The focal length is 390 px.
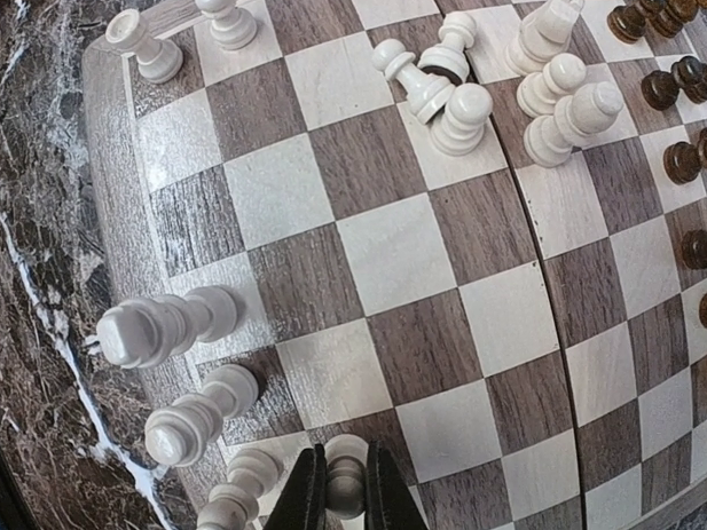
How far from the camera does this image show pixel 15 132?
153mm

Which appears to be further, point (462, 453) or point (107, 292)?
point (107, 292)

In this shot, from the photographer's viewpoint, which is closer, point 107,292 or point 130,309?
point 130,309

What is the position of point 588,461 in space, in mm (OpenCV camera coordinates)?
(87, 72, 115)

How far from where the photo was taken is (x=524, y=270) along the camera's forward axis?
0.382 feet

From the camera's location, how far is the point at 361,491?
0.072 meters

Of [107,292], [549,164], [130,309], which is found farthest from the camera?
[107,292]

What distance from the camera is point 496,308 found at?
11.7cm

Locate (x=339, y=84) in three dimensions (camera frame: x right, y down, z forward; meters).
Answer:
(-0.004, -0.059, 0.120)

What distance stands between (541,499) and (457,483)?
35 mm

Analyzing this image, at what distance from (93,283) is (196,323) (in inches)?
3.71

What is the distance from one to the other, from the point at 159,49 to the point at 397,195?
3.81 inches

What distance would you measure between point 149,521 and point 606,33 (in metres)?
0.301

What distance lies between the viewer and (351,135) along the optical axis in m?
0.119

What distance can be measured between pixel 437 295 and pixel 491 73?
0.077 metres

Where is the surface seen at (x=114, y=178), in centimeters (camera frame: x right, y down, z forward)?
(-8.8, -3.2, 12.4)

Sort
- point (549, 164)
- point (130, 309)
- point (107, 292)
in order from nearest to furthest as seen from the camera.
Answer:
point (130, 309)
point (549, 164)
point (107, 292)

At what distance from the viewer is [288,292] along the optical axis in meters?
0.120

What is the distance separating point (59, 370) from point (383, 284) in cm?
16.3

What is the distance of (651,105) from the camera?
0.374 feet

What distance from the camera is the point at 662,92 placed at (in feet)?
0.345

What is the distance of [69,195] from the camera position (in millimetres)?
151

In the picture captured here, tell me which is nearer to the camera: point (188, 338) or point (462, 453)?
point (188, 338)
